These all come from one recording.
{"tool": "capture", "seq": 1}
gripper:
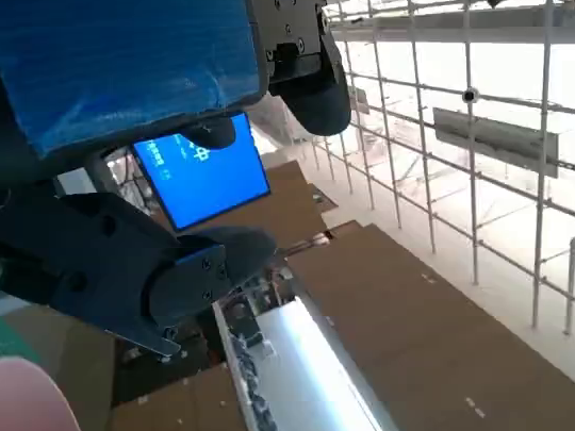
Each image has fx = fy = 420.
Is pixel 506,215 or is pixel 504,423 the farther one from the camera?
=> pixel 506,215
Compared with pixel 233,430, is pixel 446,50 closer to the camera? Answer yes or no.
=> no
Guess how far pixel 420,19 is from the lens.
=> around 11.3 feet
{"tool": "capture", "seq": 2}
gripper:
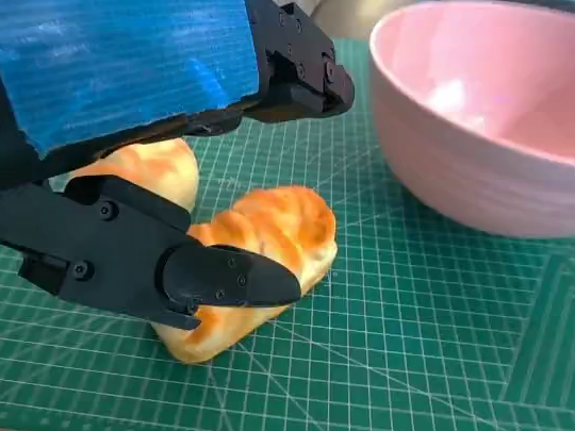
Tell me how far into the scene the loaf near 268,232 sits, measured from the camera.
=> around 0.7 feet
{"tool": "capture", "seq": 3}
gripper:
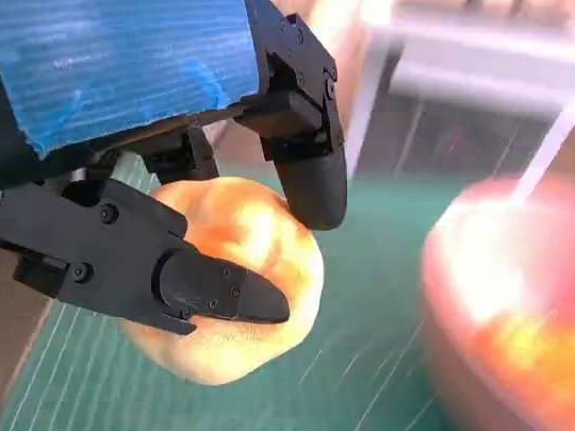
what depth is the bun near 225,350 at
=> around 0.4 feet
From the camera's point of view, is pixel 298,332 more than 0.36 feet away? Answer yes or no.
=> yes
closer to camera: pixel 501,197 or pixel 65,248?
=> pixel 65,248
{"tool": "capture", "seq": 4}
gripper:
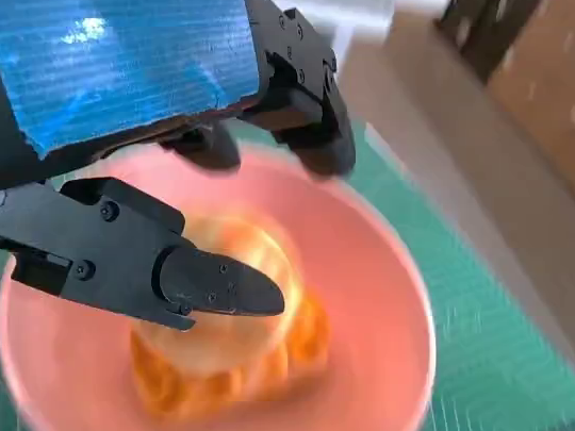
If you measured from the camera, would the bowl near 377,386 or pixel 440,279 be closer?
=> the bowl near 377,386
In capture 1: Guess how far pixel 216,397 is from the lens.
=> around 9.0 feet
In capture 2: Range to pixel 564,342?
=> around 0.8 feet
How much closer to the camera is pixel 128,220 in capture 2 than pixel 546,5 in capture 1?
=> 7.7 feet
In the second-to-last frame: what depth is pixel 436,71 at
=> around 2.7 feet
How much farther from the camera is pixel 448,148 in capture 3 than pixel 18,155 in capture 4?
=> 3.0 feet
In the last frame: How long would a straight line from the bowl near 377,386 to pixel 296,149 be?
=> around 0.4 feet
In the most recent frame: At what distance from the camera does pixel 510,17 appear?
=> around 8.3 feet
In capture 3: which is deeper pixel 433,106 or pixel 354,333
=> pixel 433,106
